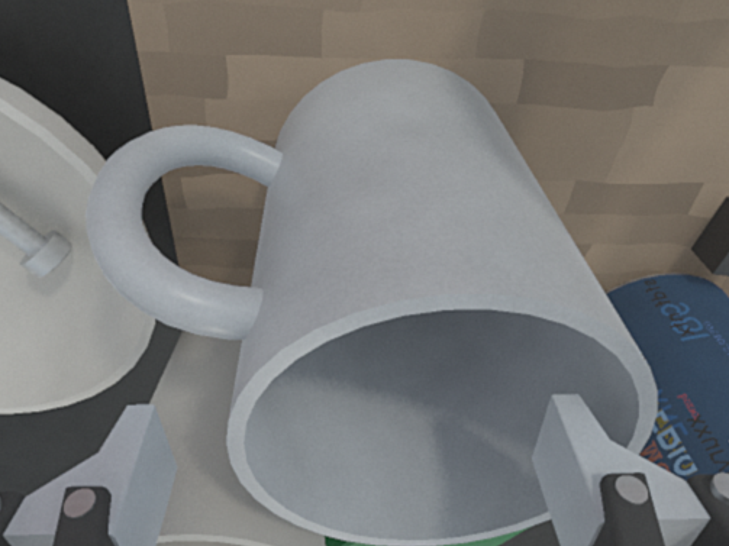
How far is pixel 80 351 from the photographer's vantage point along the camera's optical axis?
19.4 cm

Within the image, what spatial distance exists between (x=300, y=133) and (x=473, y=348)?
0.077m

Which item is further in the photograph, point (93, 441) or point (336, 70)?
point (93, 441)

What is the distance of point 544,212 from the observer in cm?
10.6

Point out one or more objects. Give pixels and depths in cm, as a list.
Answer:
- mug (374, 246): 8.8 cm
- can (722, 396): 16.5 cm
- cup (221, 498): 13.4 cm

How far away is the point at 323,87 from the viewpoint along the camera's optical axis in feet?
0.499

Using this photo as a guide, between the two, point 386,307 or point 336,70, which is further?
point 336,70

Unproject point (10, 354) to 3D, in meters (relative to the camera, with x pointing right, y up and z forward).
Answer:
(-0.130, -0.030, 0.196)

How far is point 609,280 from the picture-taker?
21.3 cm

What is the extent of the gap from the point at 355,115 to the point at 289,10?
0.041 meters

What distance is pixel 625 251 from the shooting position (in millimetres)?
204

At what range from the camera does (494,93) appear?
0.162 metres

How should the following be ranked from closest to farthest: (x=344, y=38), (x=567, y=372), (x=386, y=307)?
(x=386, y=307) < (x=567, y=372) < (x=344, y=38)

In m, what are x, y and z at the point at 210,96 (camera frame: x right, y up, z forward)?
(-0.045, 0.052, 0.157)

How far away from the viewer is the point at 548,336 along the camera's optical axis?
0.136m

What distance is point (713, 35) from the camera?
6.09 inches

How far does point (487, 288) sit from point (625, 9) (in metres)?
0.116

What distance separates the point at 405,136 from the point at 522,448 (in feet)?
0.253
